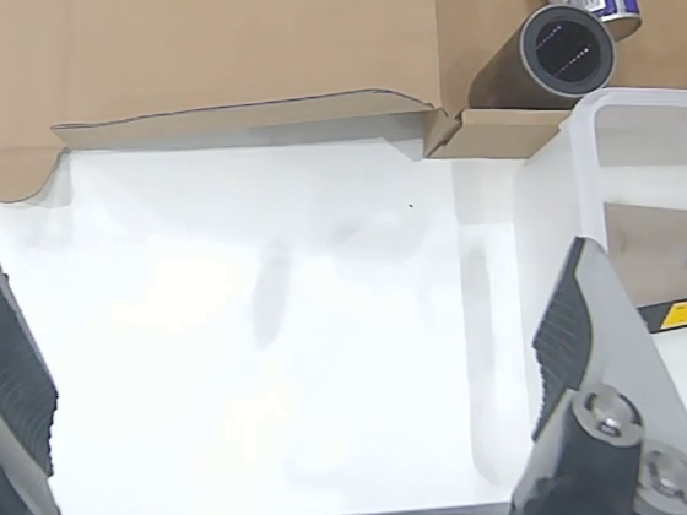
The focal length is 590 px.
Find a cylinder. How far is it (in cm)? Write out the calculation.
Location: (555, 57)
Endpoints: (541, 9), (541, 108)
Apparent size = 108 - 9 = 99 px
Real size ≈ 5.0 cm
Distance = focal length * real size / apparent size = 590 * 5.0 / 99 = 29.8 cm
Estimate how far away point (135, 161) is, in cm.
34.3
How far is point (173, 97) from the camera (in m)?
0.318
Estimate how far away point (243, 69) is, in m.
0.311
